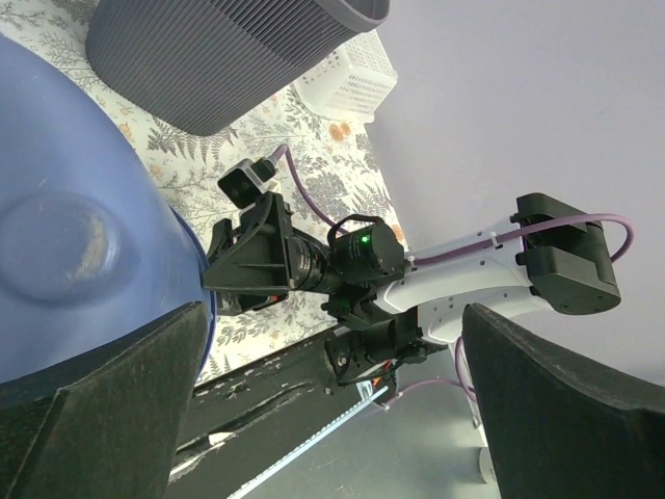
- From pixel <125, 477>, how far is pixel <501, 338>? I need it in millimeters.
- 94 mm
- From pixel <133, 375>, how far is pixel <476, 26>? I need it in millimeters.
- 949 mm
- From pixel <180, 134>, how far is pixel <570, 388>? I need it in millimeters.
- 616 mm
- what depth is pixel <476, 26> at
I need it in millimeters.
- 861 mm
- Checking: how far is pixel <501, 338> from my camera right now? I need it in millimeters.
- 115 mm
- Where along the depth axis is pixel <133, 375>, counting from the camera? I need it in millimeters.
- 98 mm
